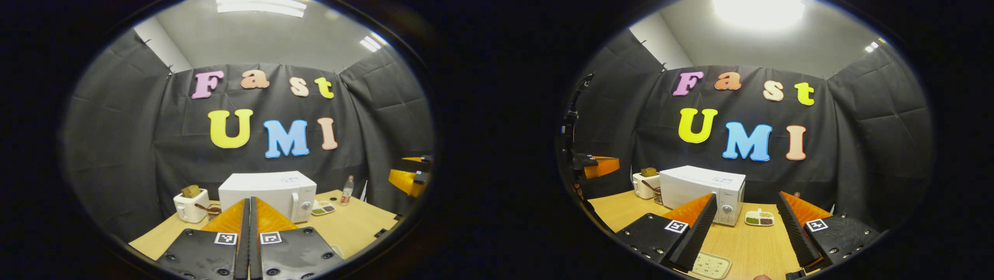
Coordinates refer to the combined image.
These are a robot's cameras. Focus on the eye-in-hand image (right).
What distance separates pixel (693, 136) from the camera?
90.5 cm
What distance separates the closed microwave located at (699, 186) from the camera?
45.9 cm
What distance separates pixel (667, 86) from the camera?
97.6 cm
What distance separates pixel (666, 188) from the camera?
47.6 cm
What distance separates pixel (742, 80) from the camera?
98.3 cm
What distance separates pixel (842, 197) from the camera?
57.8 cm
